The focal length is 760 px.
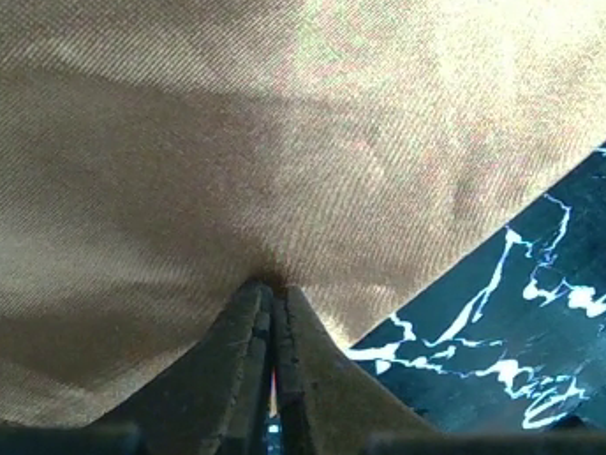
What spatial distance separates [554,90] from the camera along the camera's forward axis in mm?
137

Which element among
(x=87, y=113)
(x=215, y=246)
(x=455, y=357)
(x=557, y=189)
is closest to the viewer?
(x=87, y=113)

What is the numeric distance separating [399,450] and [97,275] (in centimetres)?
9.9

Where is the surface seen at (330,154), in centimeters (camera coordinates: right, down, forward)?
(0.4, -1.2, 12.7)

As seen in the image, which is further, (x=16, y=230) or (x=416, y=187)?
(x=416, y=187)

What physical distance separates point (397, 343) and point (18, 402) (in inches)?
3.70

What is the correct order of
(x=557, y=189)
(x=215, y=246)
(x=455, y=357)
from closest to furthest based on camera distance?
(x=215, y=246), (x=557, y=189), (x=455, y=357)

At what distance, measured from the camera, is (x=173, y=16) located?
0.314 feet

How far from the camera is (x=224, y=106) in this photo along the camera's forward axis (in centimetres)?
11.0

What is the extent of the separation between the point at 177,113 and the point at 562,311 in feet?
0.514

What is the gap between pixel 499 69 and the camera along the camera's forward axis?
128 mm

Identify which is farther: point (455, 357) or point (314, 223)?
point (455, 357)

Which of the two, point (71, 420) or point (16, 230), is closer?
point (16, 230)

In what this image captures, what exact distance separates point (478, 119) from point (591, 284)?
10.7cm

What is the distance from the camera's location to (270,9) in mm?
101

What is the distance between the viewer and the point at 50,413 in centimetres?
14.5

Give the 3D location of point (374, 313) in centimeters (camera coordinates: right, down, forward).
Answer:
(1.5, 1.8, 16.6)

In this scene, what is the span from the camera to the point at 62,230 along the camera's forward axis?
0.115 m

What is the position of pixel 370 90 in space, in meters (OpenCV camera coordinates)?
(0.011, -0.022, 0.120)

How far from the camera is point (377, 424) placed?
0.265 ft

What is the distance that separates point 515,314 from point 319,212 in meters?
0.098

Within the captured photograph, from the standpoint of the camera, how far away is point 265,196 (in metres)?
0.128

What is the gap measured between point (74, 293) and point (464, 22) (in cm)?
7.6
